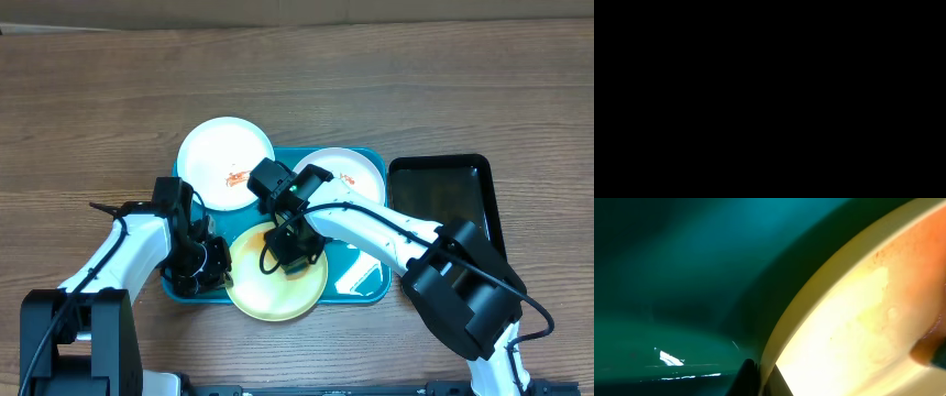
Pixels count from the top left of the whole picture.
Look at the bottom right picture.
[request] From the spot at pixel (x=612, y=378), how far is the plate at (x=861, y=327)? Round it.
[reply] about 0.12 metres
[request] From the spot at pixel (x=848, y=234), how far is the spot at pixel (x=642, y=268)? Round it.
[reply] about 0.07 metres
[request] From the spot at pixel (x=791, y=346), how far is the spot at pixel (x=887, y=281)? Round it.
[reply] about 0.05 metres
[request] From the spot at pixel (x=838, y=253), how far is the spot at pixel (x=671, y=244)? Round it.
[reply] about 0.06 metres
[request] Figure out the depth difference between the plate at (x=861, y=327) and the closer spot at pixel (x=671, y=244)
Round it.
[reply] about 0.05 metres
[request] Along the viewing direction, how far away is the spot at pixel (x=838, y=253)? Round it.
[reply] about 0.08 metres
